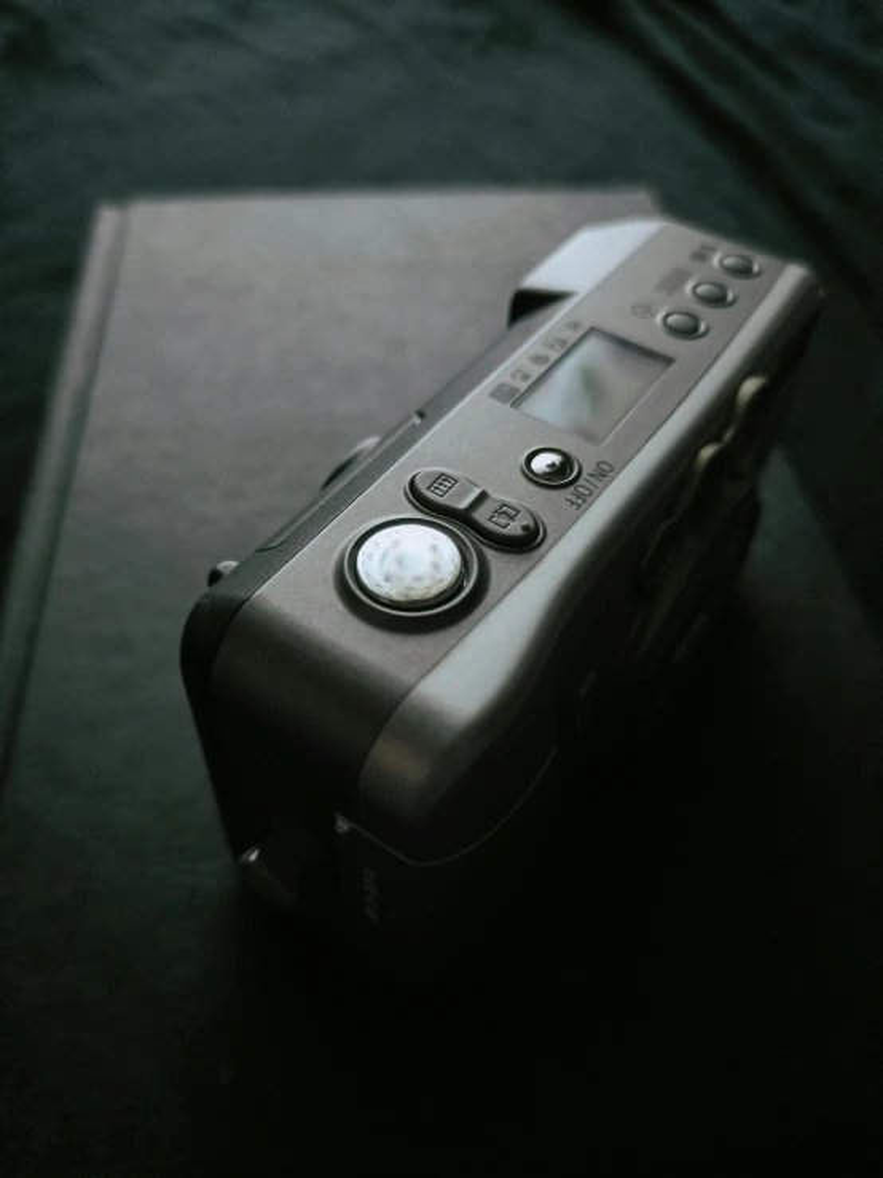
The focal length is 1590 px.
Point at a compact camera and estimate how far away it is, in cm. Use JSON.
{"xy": [494, 584], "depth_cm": 17.8}
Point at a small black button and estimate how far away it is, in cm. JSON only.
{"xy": [477, 509], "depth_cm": 18.3}
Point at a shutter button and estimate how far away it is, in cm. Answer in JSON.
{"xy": [410, 566], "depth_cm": 17.6}
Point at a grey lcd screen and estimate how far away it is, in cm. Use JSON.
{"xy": [595, 386], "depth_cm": 20.3}
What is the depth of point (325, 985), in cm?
21.4
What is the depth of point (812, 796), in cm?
24.1
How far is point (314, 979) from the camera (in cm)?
21.5
